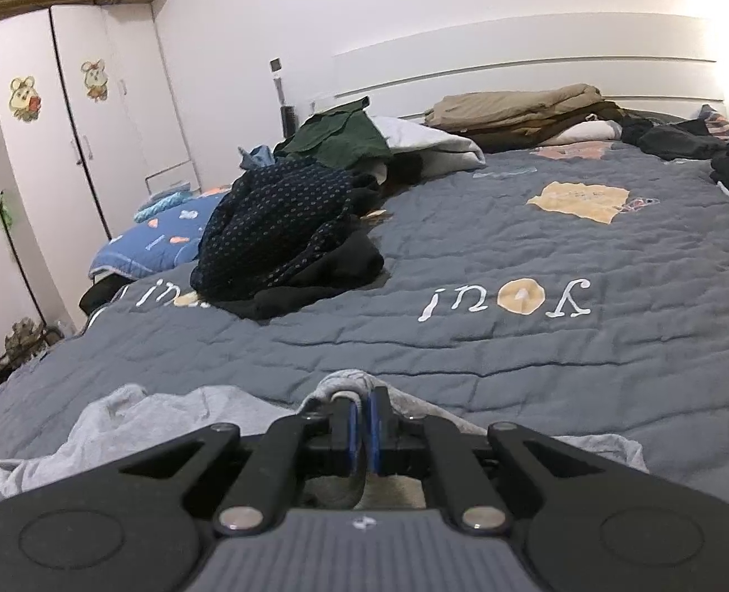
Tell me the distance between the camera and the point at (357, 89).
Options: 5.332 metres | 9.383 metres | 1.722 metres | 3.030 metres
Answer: 1.722 metres
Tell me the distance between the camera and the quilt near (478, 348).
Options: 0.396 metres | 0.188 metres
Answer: 0.396 metres
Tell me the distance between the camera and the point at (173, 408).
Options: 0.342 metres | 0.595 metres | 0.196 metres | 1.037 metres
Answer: 0.342 metres
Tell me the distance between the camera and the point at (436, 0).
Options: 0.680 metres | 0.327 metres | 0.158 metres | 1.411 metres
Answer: 1.411 metres
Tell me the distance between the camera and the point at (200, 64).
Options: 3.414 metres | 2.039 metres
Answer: 2.039 metres
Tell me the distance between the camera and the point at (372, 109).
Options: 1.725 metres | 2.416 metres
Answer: 1.725 metres
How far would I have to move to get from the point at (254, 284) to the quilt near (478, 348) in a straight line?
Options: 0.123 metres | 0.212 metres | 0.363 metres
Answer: 0.363 metres
